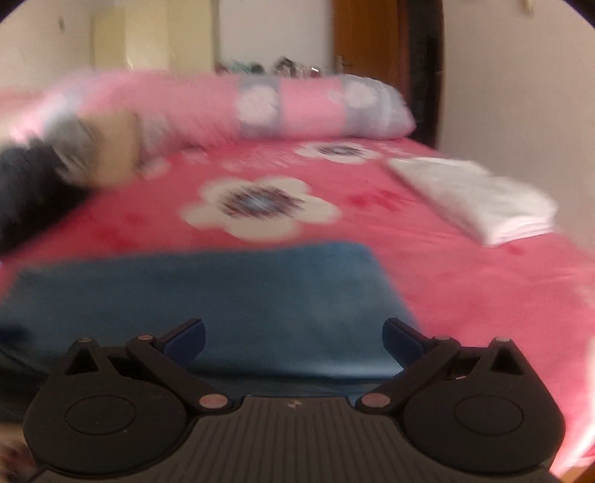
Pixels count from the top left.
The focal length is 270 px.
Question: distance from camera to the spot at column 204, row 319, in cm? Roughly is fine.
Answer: Around 21 cm.

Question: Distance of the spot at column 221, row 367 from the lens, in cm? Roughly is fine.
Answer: Around 16 cm.

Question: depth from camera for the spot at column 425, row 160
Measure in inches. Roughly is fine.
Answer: Around 21 in.

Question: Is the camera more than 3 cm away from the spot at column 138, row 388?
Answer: Yes.

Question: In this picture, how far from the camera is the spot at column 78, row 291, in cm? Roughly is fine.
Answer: Around 23 cm.

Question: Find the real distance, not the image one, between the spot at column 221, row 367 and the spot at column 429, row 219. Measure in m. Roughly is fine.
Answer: Around 0.38 m.

